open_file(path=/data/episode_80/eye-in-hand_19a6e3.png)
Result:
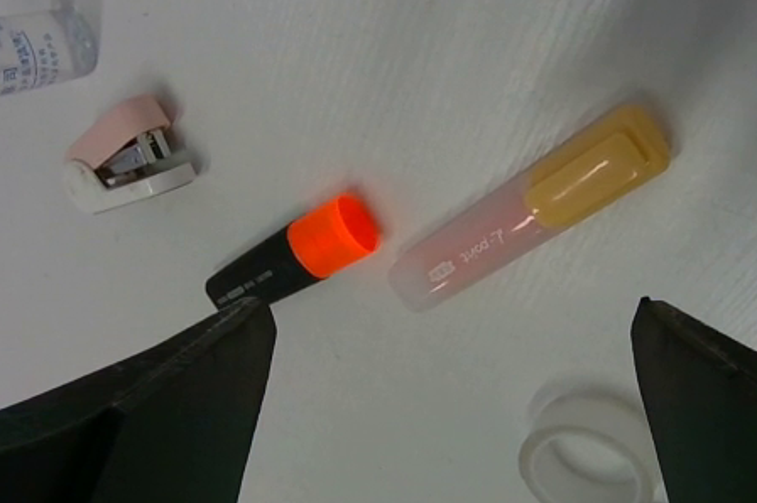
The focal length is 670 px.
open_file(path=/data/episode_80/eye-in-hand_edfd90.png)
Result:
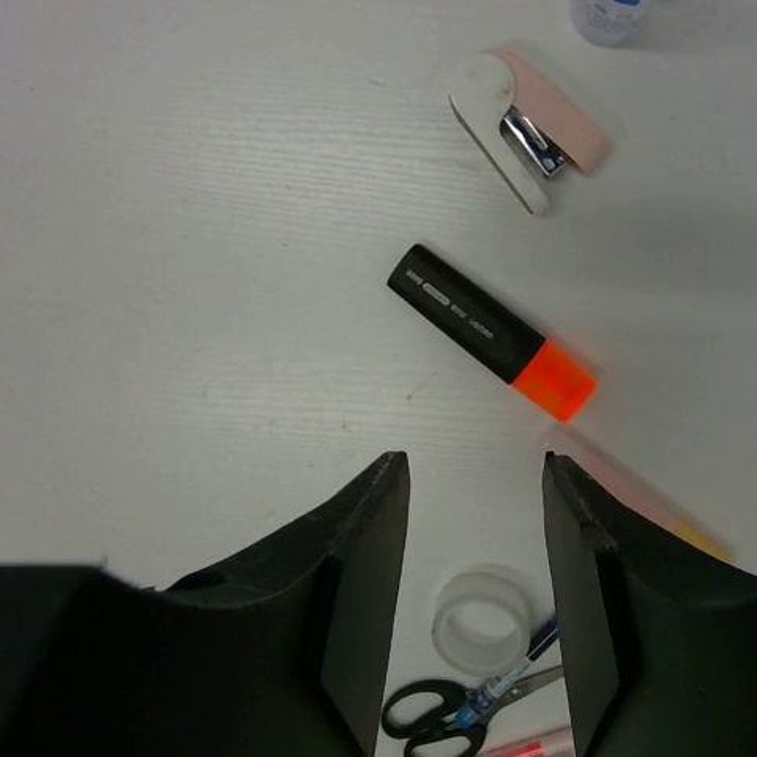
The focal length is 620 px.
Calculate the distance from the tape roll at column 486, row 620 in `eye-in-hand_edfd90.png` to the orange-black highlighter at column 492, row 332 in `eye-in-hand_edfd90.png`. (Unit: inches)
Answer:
about 6.3 inches
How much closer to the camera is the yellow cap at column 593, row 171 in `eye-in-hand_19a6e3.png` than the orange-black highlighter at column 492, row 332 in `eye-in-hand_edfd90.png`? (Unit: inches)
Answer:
2.9 inches
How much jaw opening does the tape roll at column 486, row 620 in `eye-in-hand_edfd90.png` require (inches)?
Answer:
about 2.1 inches
